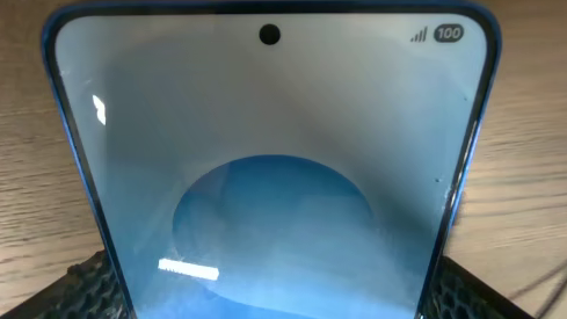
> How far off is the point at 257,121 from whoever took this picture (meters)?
0.066
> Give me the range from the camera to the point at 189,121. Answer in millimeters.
66
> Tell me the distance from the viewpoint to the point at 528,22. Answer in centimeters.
17.1
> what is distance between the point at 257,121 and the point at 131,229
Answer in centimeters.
3.6
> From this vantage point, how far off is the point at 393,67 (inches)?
2.4
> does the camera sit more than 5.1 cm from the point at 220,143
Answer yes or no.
yes
